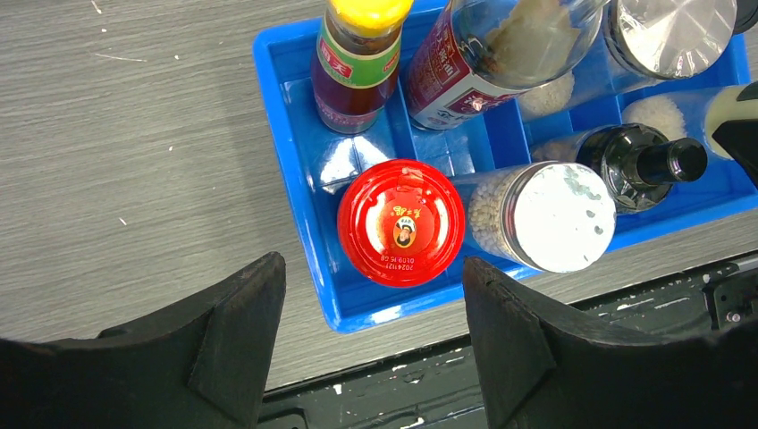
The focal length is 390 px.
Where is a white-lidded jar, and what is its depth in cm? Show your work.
Location: (541, 206)
Endpoints: (529, 165), (545, 270)
Span in pixels = sqrt((545 - 529)**2 + (270 - 165)**2) = 106 px
Real span ~ 5.4 cm
Distance from the camera = focal length * real span / span in pixels = 390 * 5.4 / 106 = 19.9 cm
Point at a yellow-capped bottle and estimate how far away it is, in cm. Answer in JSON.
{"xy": [356, 58], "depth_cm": 16.8}
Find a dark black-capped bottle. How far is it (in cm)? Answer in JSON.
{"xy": [640, 161], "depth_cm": 22.9}
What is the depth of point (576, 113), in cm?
34.3
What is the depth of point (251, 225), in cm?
32.3
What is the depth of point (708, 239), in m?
0.387
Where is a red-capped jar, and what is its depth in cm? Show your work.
Location: (401, 216)
Endpoints: (356, 268), (446, 178)
Span in pixels = sqrt((446 - 356)**2 + (268 - 178)**2) = 127 px
Real span ~ 6.5 cm
Distance from the camera = focal length * real span / span in pixels = 390 * 6.5 / 127 = 20.0 cm
